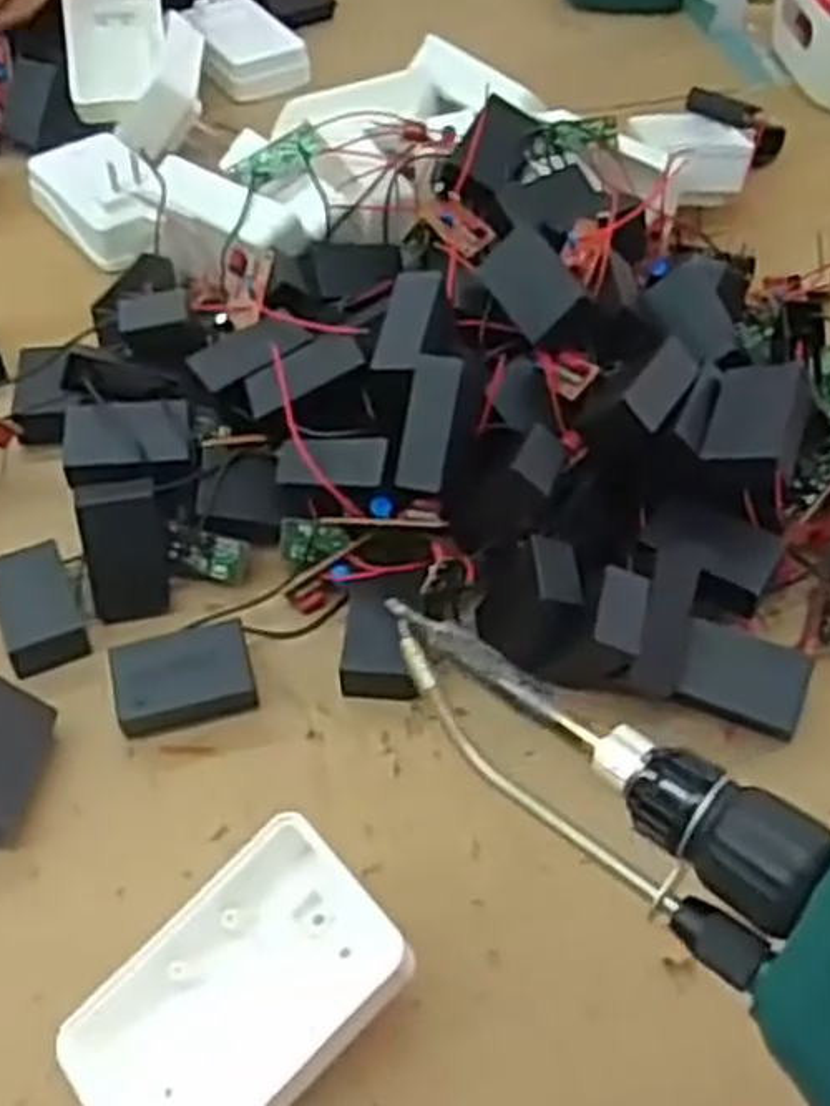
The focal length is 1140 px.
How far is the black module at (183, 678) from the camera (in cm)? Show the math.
Endpoints: (113, 695), (251, 662)
True size: about 5.0 cm
Apparent size = sqrt((251 - 113)^2 + (695 - 662)^2) = 142 px
Distance from the camera = focal length * true size / apparent size = 1140 * 5.0 / 142 = 40.1 cm
